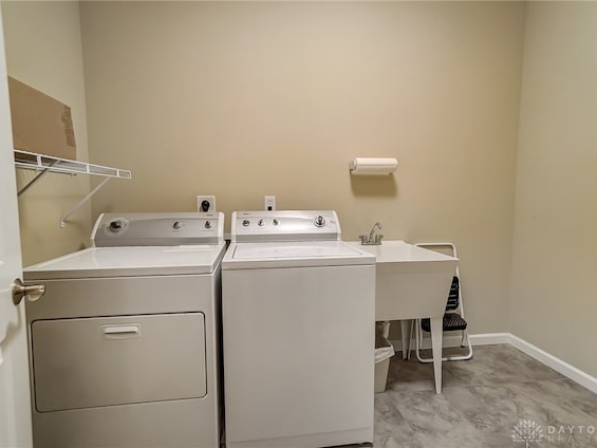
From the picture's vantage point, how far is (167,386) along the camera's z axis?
3.97 ft

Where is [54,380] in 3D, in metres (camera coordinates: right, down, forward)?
(-0.93, 0.60, 1.14)

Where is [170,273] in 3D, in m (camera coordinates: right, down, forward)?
(-0.50, 0.19, 1.18)

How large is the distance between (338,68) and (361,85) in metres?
0.19

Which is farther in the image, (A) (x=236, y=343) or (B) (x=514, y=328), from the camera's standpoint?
(B) (x=514, y=328)

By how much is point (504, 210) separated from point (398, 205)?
819 mm

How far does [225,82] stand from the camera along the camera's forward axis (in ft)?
6.42

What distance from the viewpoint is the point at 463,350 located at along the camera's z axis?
231cm

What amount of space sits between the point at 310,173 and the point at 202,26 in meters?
1.14

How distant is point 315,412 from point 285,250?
73 centimetres

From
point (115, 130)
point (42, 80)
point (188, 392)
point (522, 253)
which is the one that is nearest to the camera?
point (188, 392)

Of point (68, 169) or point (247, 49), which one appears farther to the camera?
point (247, 49)

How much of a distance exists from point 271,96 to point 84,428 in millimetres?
1942

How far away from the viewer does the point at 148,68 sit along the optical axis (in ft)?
6.20

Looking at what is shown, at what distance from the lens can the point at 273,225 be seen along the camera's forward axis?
1818 mm

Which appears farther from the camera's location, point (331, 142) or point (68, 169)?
point (331, 142)

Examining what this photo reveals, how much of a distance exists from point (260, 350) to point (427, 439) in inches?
36.9

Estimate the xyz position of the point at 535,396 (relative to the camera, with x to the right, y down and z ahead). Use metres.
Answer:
(1.34, 0.98, 1.78)

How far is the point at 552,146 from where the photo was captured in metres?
2.03

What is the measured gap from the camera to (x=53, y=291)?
111cm

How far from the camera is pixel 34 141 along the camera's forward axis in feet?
3.87

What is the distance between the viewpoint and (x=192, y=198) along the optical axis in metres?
1.99

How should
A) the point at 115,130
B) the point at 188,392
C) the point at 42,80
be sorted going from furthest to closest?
the point at 115,130
the point at 42,80
the point at 188,392
